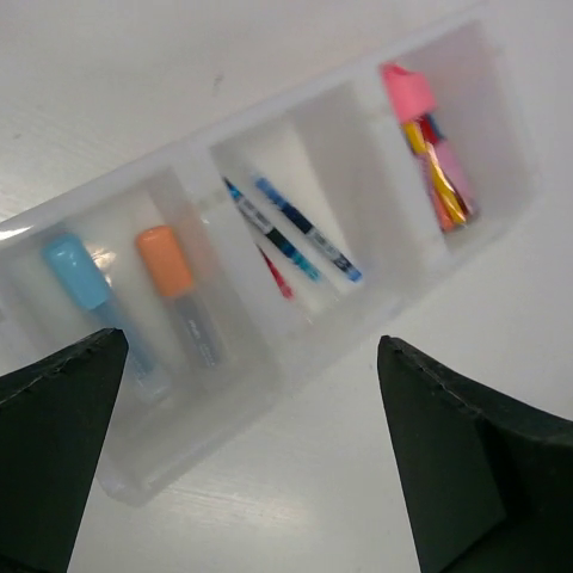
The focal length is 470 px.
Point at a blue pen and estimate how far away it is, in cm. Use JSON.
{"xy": [69, 262], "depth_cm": 27.3}
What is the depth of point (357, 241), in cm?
36.3
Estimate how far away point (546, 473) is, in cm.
5.9
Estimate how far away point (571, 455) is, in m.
0.054
